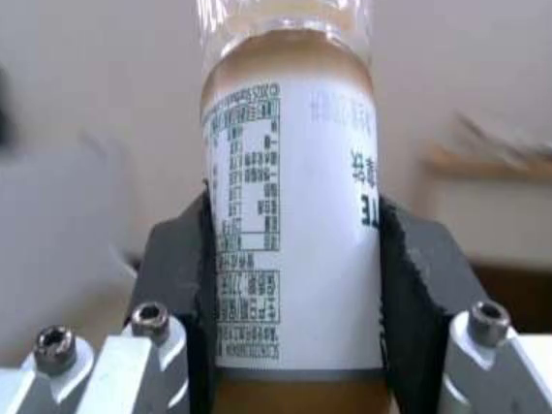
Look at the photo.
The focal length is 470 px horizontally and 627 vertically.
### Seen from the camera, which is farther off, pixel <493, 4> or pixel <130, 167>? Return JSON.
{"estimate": "pixel <130, 167>"}

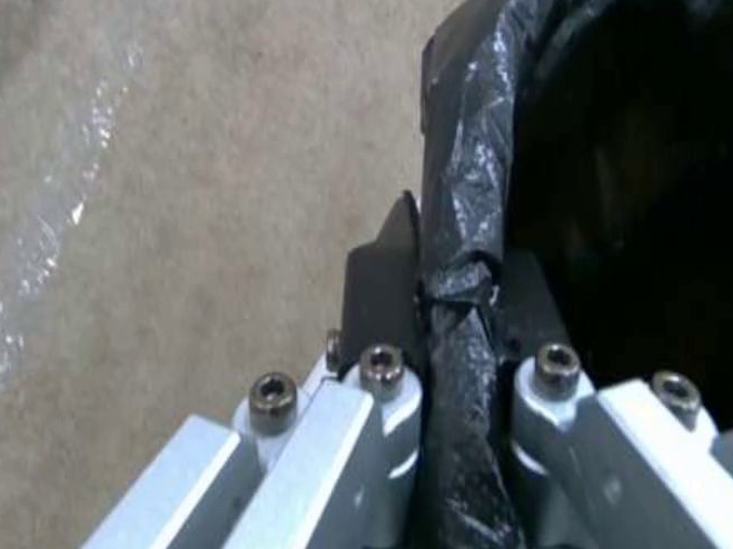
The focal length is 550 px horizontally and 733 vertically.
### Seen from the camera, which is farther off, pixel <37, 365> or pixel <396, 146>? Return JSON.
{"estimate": "pixel <396, 146>"}

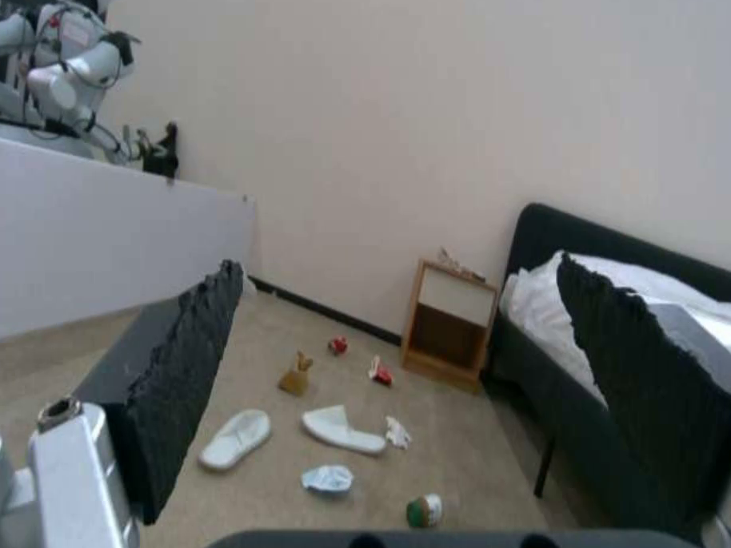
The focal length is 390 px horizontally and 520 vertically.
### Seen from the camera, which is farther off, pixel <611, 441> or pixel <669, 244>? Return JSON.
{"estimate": "pixel <669, 244>"}

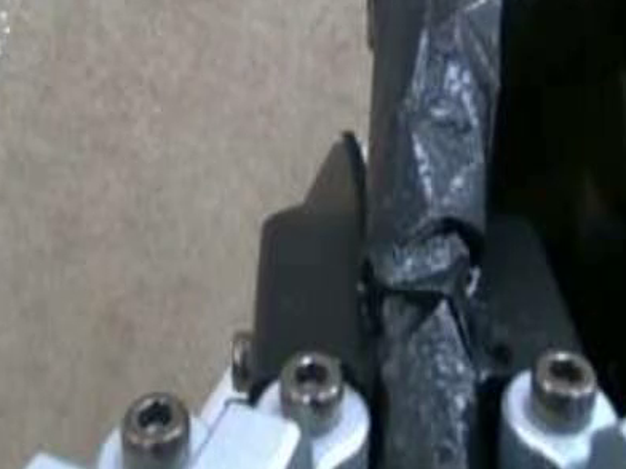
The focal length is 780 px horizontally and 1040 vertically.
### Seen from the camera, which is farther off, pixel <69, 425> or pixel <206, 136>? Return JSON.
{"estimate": "pixel <206, 136>"}

